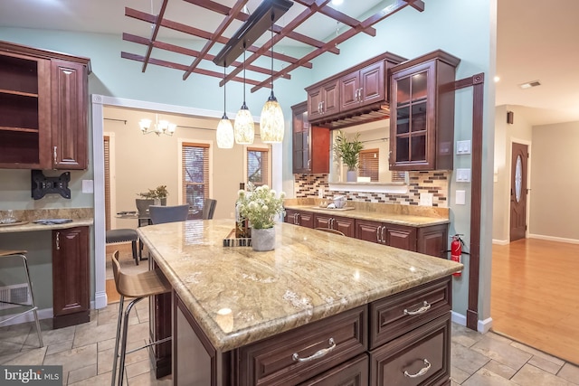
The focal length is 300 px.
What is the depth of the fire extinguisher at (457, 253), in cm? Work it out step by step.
Endpoints: (457, 234), (454, 276)
Real span ≈ 37.7 cm
Span in the image = √((457 − 454)² + (276 − 234)²) = 42 px
Distance from the camera = focal length × real span / span in the image = 300 × 37.7 / 42 = 269.3 cm
